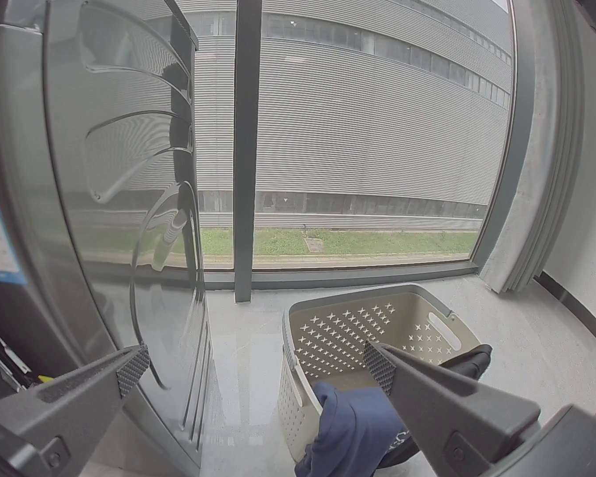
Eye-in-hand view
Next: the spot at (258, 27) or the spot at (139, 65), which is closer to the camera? spot at (139, 65)
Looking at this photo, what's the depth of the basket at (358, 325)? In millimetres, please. 552
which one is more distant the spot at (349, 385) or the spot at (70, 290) spot at (349, 385)
